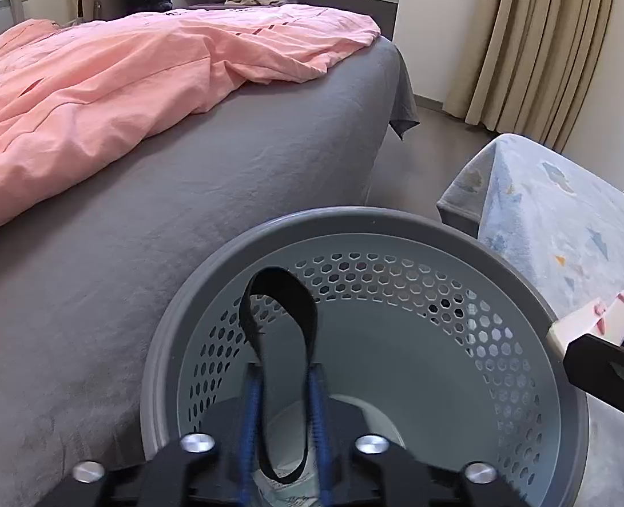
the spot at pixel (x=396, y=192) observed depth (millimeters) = 1173
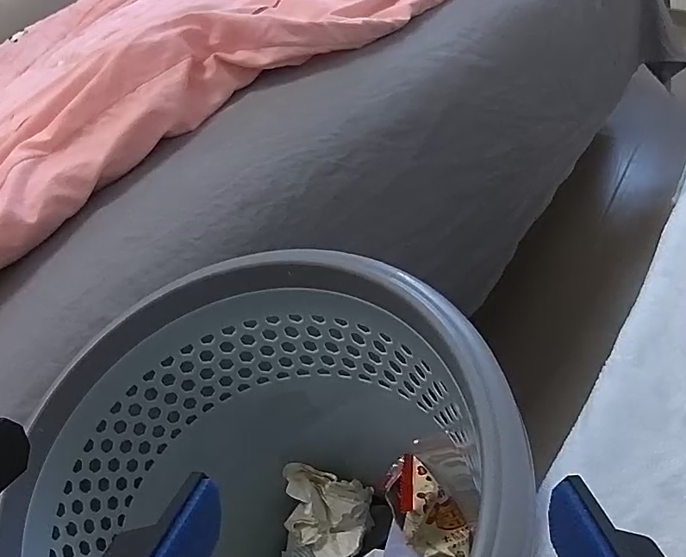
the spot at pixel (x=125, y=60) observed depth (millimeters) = 381
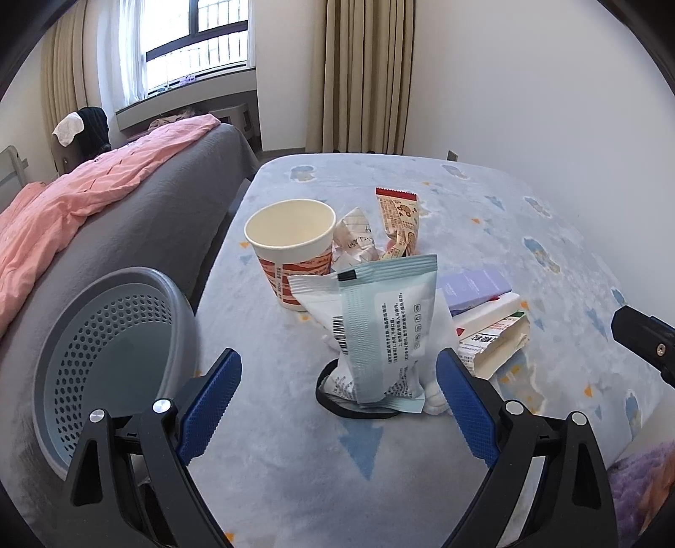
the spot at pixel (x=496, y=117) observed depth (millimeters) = 707
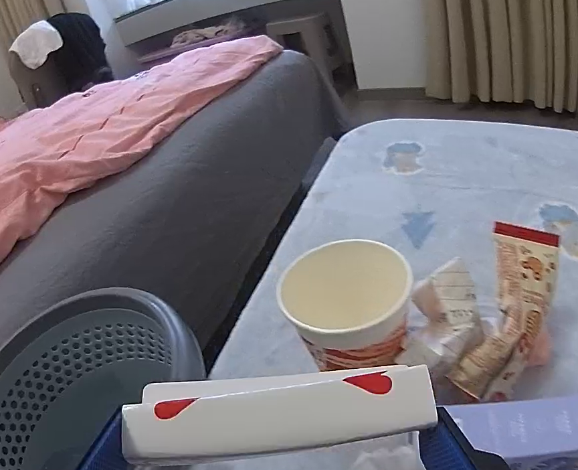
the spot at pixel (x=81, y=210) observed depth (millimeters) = 515
